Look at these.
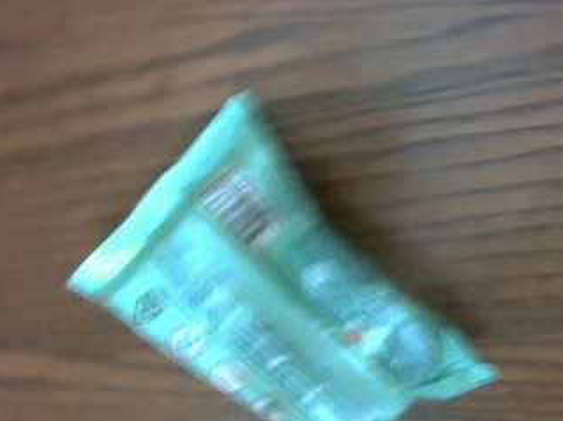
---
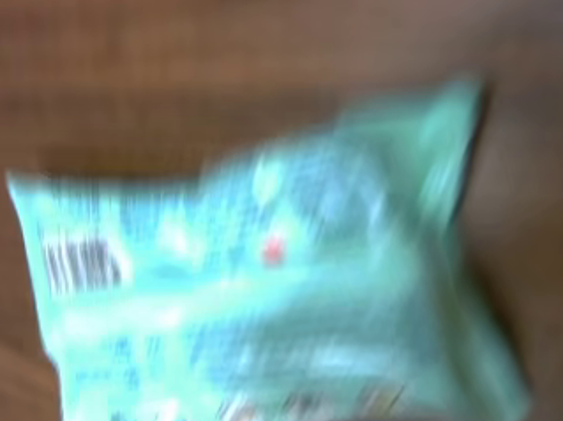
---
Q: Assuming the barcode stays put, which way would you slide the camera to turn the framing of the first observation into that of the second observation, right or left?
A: right
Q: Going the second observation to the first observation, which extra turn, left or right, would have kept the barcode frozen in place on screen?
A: right
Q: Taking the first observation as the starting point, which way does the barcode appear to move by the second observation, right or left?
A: left
